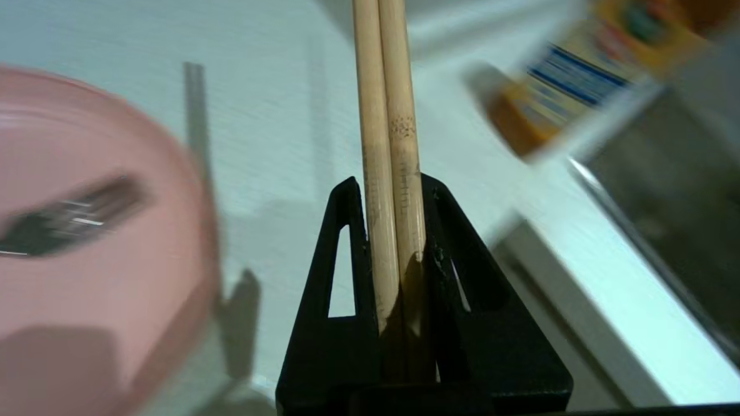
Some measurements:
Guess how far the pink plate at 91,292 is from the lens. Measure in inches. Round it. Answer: 8 in
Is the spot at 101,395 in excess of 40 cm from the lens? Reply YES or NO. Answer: NO
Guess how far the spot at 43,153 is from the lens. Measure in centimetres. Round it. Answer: 22 cm
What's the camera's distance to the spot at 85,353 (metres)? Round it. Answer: 0.19 m
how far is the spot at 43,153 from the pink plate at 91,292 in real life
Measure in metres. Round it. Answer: 0.08 m
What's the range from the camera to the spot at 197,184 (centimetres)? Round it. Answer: 25 cm
